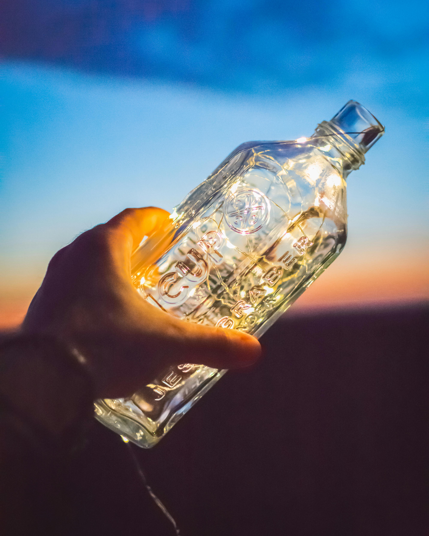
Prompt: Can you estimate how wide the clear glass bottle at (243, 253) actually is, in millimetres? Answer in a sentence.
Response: The true width of the clear glass bottle at (243, 253) is 82mm.

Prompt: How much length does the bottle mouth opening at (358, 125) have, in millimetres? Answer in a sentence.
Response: The overall length of the bottle mouth opening at (358, 125) works out to 26mm.

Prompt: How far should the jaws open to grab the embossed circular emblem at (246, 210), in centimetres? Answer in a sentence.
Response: To grasp the embossed circular emblem at (246, 210), the gripper must open about 2.6cm.

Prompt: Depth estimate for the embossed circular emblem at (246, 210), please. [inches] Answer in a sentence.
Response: The embossed circular emblem at (246, 210) appears at a camera distance of 8.6in.

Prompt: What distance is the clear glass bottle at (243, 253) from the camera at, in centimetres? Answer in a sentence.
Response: The camera is separated from the clear glass bottle at (243, 253) by 22.1cm.

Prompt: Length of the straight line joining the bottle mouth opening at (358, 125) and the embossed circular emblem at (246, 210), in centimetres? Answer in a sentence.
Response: A straight line from the bottle mouth opening at (358, 125) to the embossed circular emblem at (246, 210) would be 7.6cm long.

